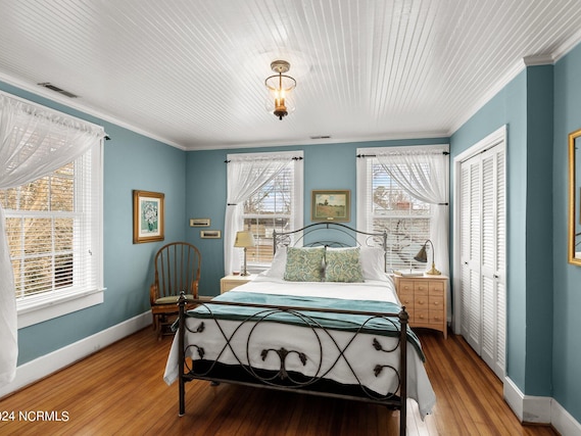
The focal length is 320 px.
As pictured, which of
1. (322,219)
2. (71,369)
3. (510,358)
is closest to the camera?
(510,358)

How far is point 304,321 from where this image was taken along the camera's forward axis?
228 cm

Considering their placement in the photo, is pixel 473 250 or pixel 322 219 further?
pixel 322 219

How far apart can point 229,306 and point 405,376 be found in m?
1.43

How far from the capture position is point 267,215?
4.94 m

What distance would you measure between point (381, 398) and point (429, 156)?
3.27 meters

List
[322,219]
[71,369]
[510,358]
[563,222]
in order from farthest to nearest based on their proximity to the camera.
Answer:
[322,219]
[71,369]
[510,358]
[563,222]

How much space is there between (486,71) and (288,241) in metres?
3.19

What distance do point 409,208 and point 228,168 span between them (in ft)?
9.15

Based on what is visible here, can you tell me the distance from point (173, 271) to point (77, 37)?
328cm

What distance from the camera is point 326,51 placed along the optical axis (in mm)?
2231

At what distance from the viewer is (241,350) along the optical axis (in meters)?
2.44

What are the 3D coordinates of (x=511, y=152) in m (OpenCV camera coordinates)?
(1.77, -0.53, 2.50)

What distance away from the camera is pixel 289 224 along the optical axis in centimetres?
484

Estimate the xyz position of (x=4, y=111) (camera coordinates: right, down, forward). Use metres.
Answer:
(-2.25, -0.84, 2.63)

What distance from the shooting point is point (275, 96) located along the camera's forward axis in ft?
7.85

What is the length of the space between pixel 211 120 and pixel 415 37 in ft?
8.42

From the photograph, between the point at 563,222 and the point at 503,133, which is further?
the point at 503,133

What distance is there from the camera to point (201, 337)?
254 centimetres

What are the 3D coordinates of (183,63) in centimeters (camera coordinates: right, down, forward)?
(-81, -117, 247)

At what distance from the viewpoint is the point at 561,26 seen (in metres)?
1.87

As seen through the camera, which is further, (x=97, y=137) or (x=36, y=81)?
(x=97, y=137)

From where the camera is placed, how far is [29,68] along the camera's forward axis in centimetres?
260
